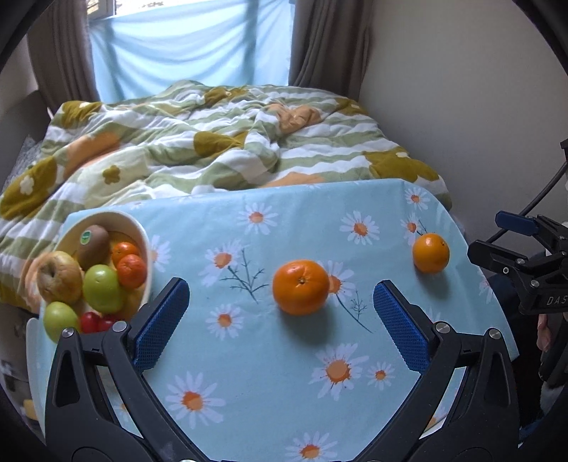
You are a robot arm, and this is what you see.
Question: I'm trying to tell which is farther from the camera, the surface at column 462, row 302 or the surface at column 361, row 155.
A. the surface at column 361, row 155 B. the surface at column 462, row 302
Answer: A

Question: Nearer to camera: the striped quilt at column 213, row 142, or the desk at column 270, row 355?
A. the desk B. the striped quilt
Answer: A

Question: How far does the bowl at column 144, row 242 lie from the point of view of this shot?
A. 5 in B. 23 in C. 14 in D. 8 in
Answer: D

